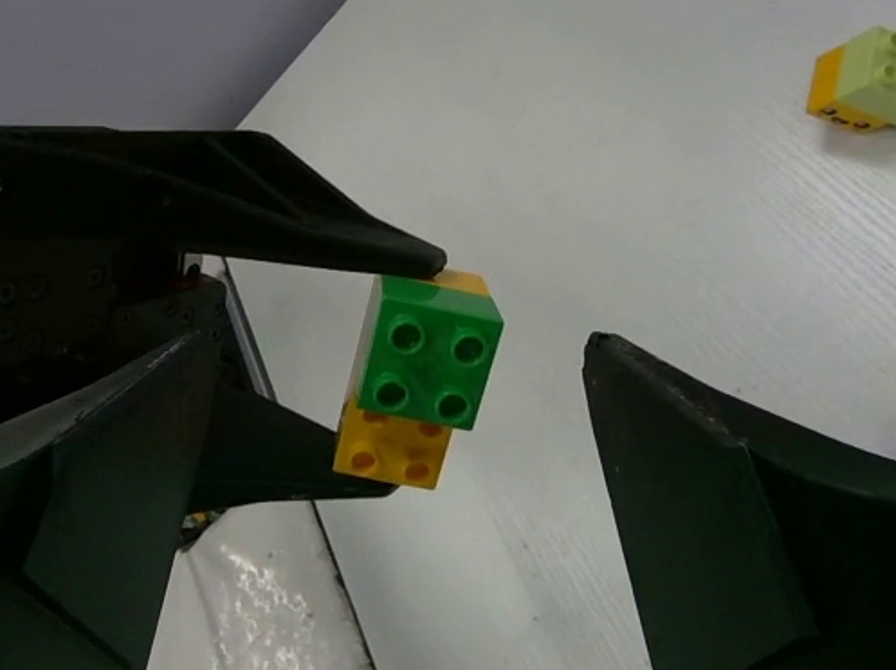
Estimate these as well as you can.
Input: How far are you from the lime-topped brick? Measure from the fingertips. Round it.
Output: Around 11 in
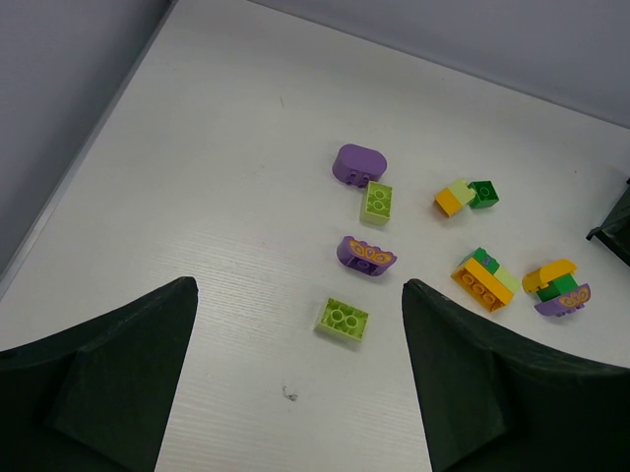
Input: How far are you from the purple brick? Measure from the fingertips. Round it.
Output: Around 11 in
